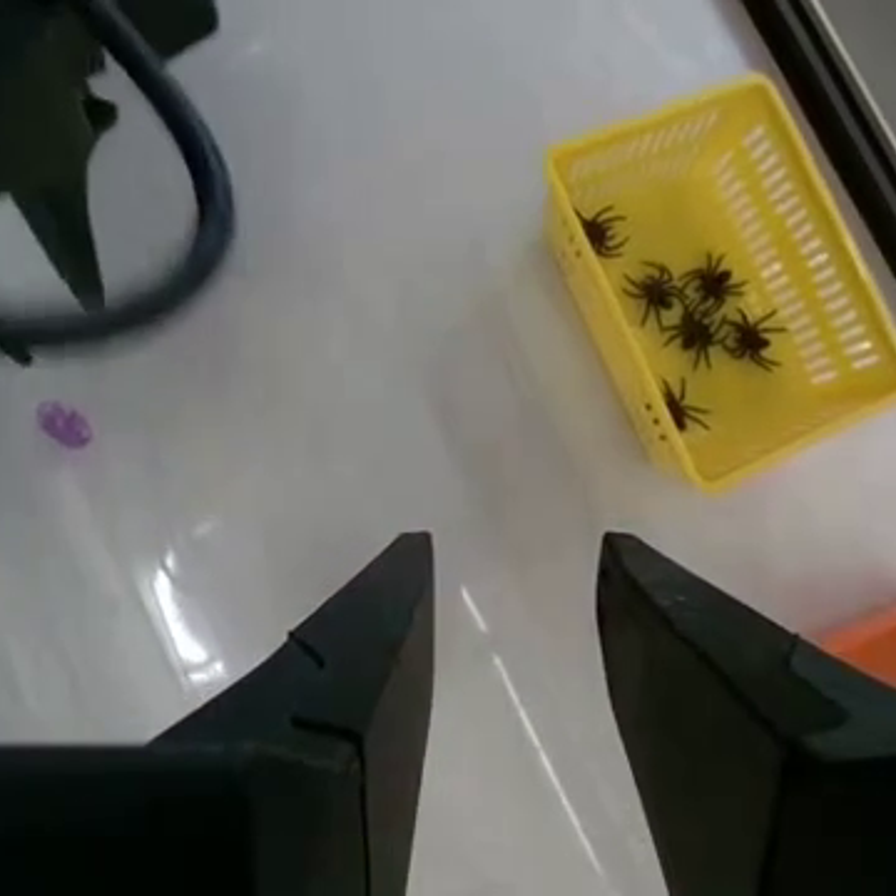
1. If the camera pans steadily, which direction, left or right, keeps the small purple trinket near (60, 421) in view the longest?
Left
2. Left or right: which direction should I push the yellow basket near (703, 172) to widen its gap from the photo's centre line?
Right
